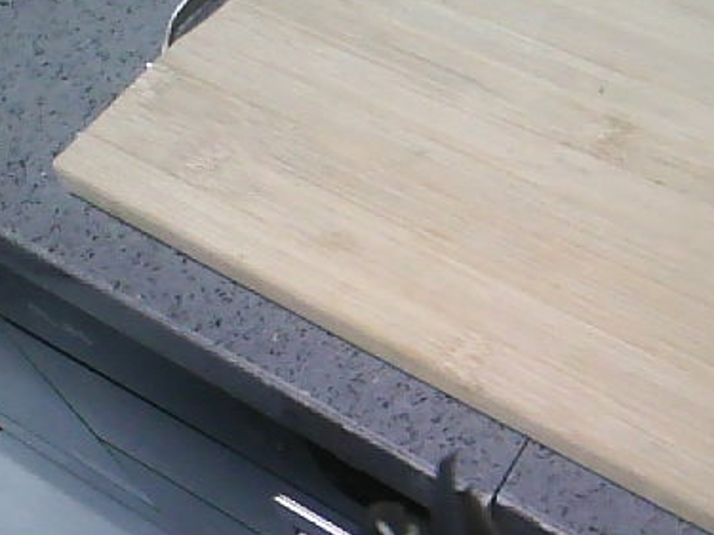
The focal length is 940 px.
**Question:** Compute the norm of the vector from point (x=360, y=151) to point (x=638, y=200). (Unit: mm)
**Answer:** ~108 mm.

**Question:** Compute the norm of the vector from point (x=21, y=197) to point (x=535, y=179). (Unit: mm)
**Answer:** ~208 mm.

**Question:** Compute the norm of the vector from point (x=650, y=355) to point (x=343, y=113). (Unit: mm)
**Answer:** ~156 mm.

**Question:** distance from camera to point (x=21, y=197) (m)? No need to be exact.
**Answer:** ~0.39 m.

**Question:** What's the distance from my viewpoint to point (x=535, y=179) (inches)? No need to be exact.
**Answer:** ~14 in.

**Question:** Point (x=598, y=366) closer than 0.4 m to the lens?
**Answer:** Yes.

